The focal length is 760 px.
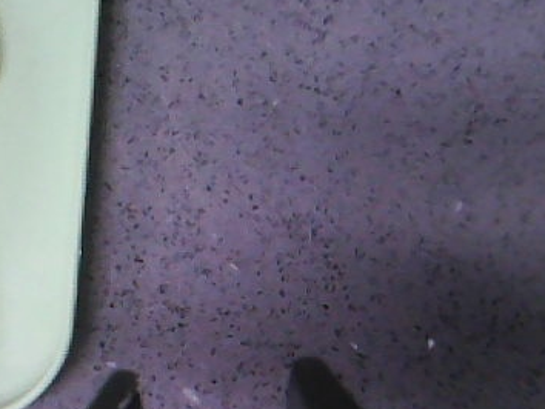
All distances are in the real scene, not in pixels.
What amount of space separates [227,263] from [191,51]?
84 mm

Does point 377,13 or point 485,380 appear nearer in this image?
point 485,380

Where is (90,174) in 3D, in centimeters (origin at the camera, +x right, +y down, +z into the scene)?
(-6.8, -1.1, 27.9)

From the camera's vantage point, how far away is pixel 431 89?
29.3cm

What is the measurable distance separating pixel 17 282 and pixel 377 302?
0.129 meters

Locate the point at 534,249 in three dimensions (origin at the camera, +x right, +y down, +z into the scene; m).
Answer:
(0.093, 0.016, 0.281)

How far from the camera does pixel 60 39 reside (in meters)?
0.287

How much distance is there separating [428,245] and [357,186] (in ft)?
0.108

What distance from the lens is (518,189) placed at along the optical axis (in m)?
0.286

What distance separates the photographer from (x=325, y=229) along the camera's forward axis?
27.9 cm

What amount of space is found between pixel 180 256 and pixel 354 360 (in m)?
0.072

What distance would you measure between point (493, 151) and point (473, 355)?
7.5 cm

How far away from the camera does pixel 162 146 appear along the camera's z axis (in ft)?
0.928

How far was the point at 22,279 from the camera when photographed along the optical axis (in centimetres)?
26.6

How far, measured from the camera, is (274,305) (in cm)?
27.2

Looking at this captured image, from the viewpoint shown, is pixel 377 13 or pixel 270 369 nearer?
pixel 270 369

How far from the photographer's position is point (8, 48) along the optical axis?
0.935 feet

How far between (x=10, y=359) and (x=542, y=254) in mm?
193

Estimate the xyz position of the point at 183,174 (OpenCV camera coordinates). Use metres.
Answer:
(-0.033, -0.011, 0.281)

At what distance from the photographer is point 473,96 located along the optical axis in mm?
293

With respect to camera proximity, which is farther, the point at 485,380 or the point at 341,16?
the point at 341,16
